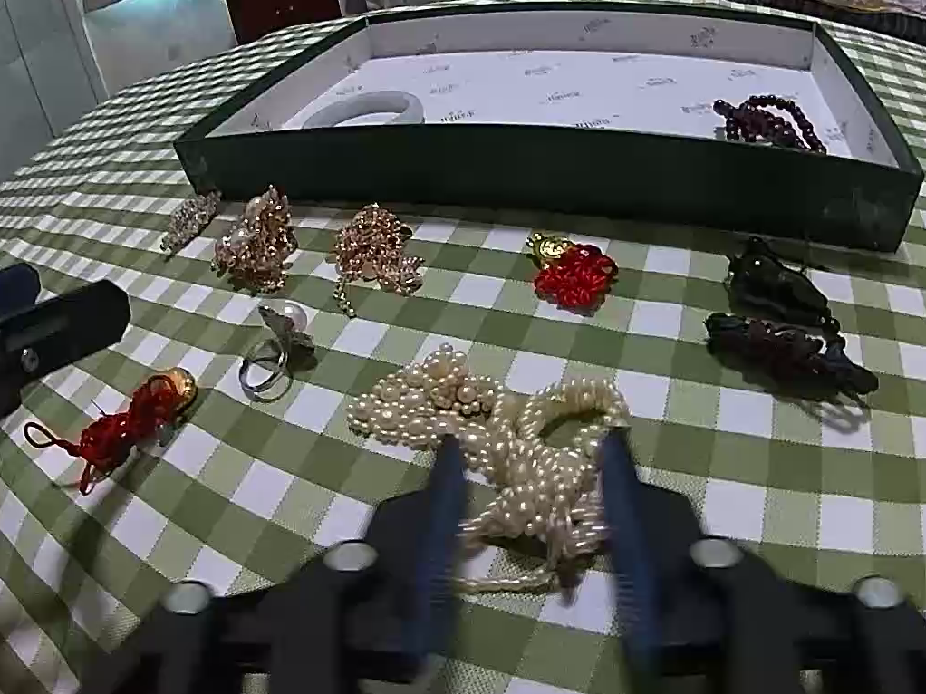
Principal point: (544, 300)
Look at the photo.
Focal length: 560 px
Compute the position of the red charm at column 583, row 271 relative to the camera in inches. Axis convention: x right, y forward, z up.
0.7, 6.6, 0.5
